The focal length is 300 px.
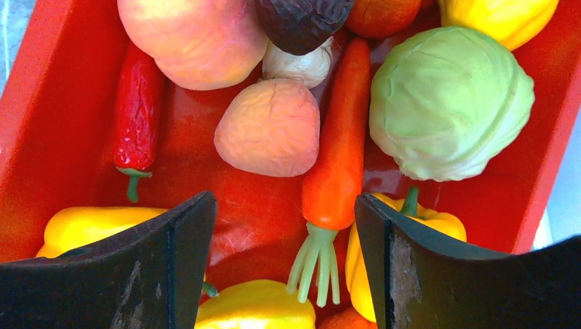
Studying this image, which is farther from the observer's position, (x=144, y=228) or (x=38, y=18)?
(x=38, y=18)

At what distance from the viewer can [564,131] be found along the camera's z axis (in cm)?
18.2

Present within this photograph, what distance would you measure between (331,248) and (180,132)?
13.3 centimetres

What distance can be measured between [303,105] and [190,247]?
9.6cm

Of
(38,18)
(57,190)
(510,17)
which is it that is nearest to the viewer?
(38,18)

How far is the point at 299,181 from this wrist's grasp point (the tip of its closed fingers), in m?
0.078

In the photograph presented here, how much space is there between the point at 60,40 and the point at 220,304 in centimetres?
17.0

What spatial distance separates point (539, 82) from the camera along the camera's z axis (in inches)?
7.85

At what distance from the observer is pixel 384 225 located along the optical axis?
0.327 feet

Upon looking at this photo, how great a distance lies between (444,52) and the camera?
16.5 centimetres

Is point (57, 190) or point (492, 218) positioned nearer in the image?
point (57, 190)

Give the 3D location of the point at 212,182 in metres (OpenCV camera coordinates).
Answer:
(-0.061, 0.014, 0.217)

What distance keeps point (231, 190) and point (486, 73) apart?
0.579ft

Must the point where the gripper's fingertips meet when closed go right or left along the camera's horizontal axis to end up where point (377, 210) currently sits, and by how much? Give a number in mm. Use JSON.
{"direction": "right", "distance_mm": 36}

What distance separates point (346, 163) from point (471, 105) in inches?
3.12

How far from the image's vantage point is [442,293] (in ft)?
0.198

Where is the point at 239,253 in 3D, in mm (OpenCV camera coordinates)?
(-42, 67, 221)

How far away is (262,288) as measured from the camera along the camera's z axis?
0.209 meters

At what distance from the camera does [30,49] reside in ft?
0.429

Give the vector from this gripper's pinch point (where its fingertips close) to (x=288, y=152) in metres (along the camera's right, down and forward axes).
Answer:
(0.002, -0.025, 0.017)

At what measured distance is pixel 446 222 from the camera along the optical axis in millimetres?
186

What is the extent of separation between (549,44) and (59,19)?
29.0cm

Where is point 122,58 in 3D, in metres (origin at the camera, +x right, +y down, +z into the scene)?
(-0.107, -0.064, 0.181)

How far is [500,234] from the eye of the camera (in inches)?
7.56

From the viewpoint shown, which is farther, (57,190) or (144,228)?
(57,190)

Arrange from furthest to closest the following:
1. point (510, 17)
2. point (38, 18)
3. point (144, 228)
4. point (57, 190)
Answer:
point (510, 17) → point (57, 190) → point (38, 18) → point (144, 228)

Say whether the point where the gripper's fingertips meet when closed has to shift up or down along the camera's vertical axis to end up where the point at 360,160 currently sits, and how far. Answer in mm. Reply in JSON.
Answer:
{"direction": "up", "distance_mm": 21}
